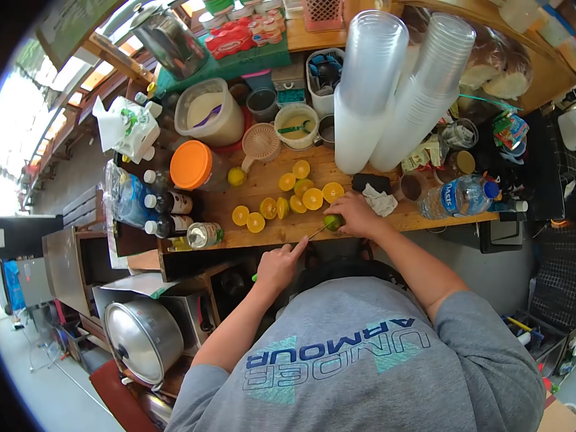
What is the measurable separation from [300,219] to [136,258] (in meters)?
0.845

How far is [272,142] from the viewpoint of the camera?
23.82 inches

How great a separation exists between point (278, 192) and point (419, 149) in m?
0.418

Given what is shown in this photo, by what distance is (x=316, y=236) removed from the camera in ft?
2.119

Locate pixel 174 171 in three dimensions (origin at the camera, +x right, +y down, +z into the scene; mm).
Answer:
(-306, -119, 528)

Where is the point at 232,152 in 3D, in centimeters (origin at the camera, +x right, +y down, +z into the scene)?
(-18.4, -20.4, 68.8)

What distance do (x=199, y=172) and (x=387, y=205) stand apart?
494 mm

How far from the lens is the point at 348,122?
330 millimetres

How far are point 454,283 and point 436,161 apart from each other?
31.1cm

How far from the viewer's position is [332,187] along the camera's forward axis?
0.595 m

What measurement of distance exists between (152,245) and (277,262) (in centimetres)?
45.3

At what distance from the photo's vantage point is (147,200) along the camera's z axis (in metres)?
0.470

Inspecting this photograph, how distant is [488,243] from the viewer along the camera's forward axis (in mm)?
722

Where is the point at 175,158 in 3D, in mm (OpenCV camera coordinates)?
(-304, -152, 527)

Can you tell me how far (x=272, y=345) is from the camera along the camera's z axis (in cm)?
28.2

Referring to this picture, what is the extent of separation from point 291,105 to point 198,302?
0.768 metres

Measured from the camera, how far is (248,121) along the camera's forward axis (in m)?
0.658

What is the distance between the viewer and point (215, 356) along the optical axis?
0.372 meters
